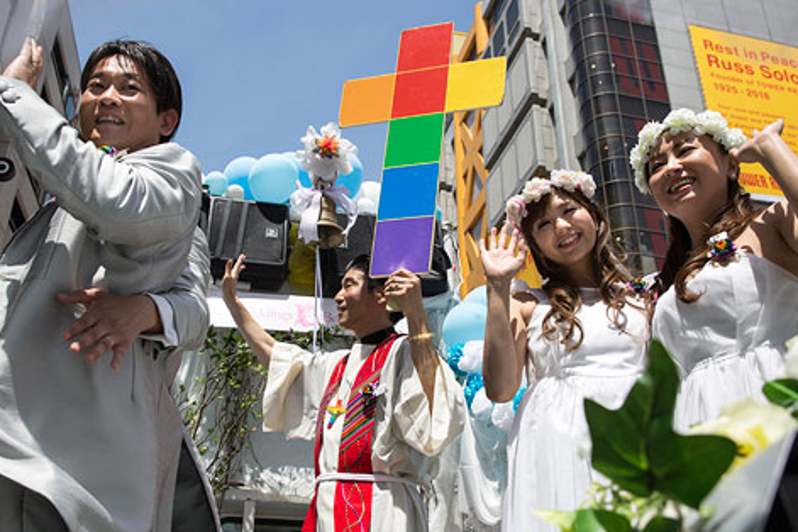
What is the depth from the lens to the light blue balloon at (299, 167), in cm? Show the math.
Opposite edges: (290, 152), (306, 187)
True size parallel to the image plane ≈ 31.4 cm
Size in pixels = √((306 − 290)² + (187 − 152)²) = 38 px
Focal length ≈ 720 px
Distance = focal length × true size / size in pixels = 720 × 31.4 / 38 = 594.9 cm
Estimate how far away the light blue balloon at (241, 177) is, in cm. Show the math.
Opposite edges: (246, 155), (246, 199)
True size parallel to the image plane ≈ 35.9 cm
Size in pixels = 199 − 155 = 44 px
Distance = focal length × true size / size in pixels = 720 × 35.9 / 44 = 587.5 cm
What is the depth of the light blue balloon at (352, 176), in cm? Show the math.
Opposite edges: (360, 159), (341, 186)
True size parallel to the image plane ≈ 23.8 cm
Size in pixels = √((360 − 341)² + (186 − 159)²) = 33 px
Distance = focal length × true size / size in pixels = 720 × 23.8 / 33 = 519.3 cm
